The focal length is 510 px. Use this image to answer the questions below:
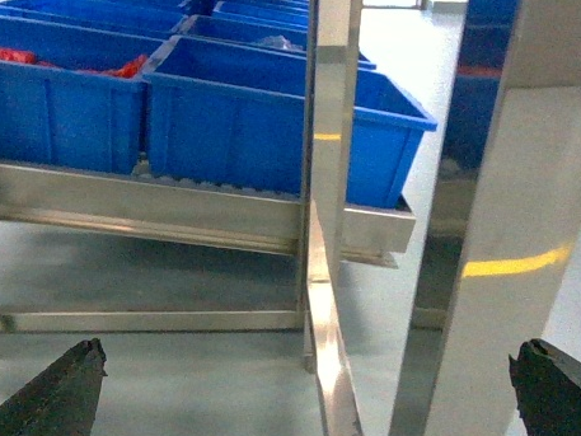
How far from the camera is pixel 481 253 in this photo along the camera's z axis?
0.173 m

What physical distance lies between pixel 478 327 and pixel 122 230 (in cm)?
75.6

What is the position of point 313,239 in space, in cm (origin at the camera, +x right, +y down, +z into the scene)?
(3.2, 3.2, 73.8)

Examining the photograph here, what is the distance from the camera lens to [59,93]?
2.533 ft

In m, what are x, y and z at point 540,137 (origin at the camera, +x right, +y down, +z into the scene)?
(0.073, -0.023, 0.154)

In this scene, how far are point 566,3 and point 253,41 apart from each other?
1369mm

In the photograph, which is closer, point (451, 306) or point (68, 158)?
point (451, 306)

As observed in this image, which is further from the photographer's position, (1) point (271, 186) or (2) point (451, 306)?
(1) point (271, 186)

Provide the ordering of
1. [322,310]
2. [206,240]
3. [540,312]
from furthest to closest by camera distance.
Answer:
[206,240] → [322,310] → [540,312]

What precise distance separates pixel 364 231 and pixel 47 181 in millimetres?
527

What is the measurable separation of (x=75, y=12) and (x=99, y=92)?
793 mm

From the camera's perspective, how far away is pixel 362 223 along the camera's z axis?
865 mm

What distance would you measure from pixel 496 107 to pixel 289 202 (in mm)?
689

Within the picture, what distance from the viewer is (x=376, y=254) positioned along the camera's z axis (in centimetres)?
90.9

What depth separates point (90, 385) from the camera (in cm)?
9.1

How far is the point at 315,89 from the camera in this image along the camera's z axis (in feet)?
2.120

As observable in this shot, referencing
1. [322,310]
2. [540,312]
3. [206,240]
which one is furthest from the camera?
[206,240]

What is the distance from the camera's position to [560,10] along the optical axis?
0.139 metres

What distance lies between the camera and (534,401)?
0.094 m

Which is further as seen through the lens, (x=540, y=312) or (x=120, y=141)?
(x=120, y=141)

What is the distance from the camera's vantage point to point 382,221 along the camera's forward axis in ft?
2.833

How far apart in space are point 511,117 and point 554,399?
90 millimetres

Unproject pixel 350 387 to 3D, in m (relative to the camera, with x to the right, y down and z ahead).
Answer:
(0.070, 0.200, 0.597)
